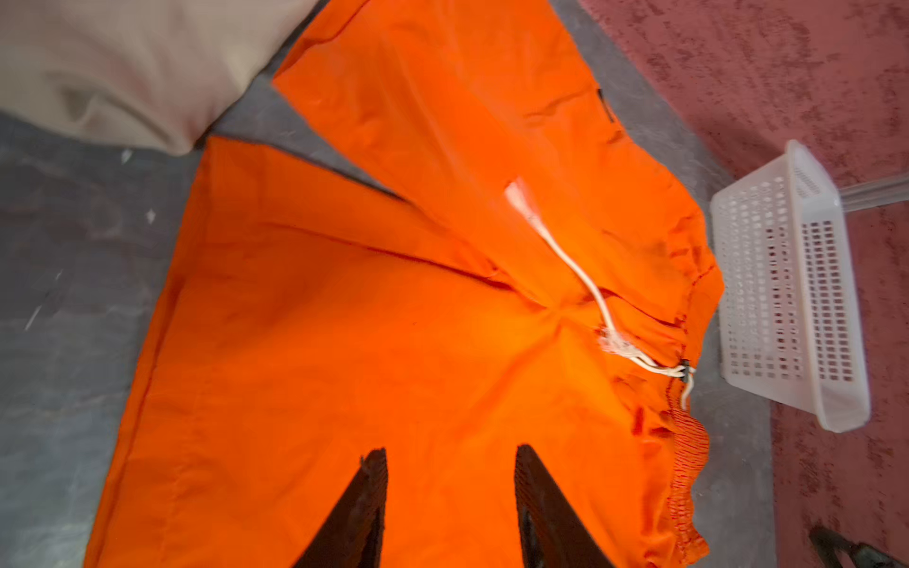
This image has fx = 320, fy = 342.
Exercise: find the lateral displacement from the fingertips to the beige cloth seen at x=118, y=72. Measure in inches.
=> 5.3 to the left
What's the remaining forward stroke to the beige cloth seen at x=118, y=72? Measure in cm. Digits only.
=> 9.3
